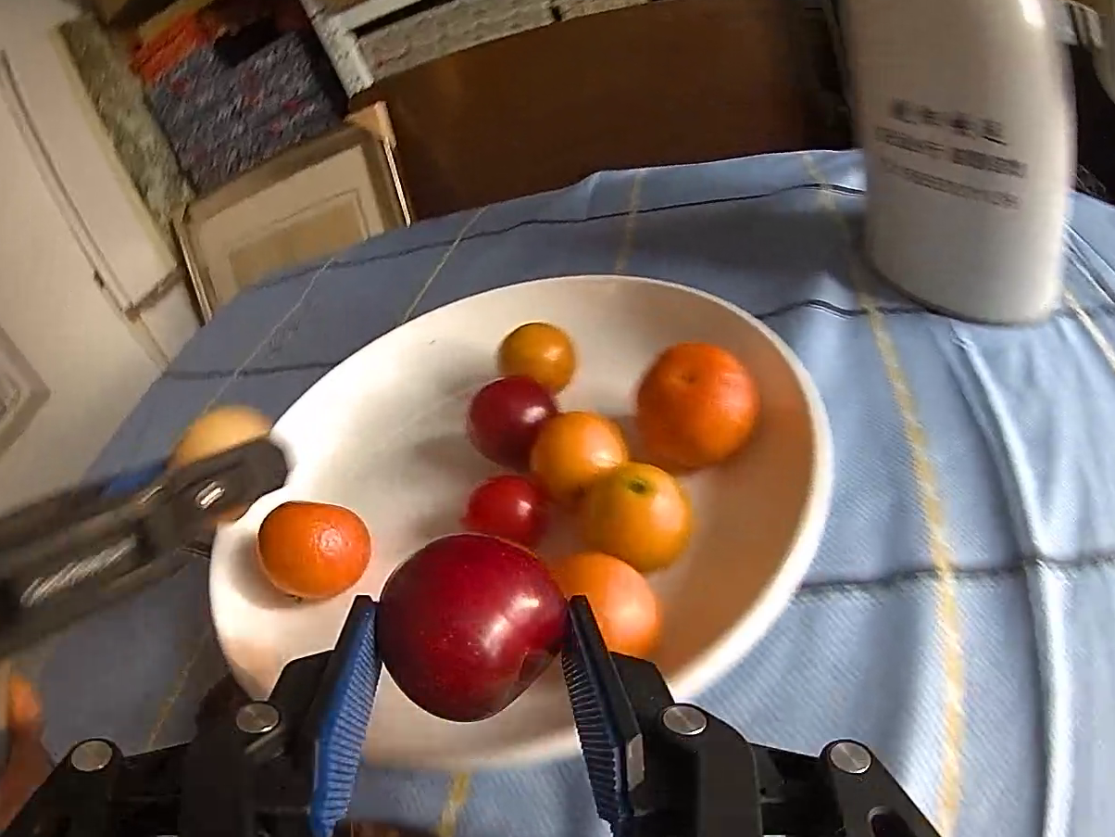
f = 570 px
Query: Which direction should the red fruit at <471, 615> be pushed, toward the camera or away from the camera, so it ends up the same distance from the lens as the orange fruit at <312, 549>?
Result: away from the camera
Query: Towing the red fruit at <471, 615> and the orange fruit at <312, 549> away from the lens together, is the orange fruit at <312, 549> the trailing one?
Result: no
